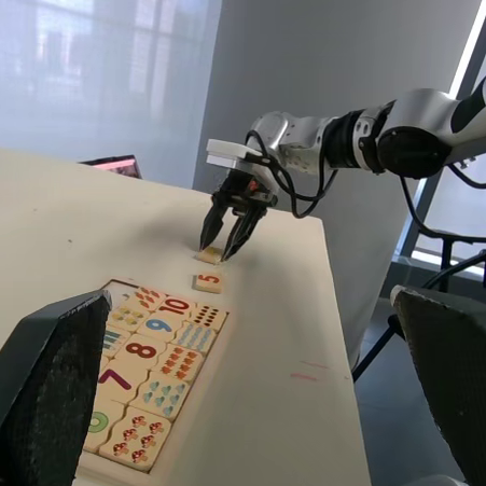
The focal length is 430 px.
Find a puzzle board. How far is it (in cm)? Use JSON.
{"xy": [166, 339], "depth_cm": 31.3}
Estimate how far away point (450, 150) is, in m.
0.38
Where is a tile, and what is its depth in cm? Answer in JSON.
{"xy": [138, 436], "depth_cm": 22.4}
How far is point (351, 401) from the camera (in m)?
0.29
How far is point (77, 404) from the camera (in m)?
0.08
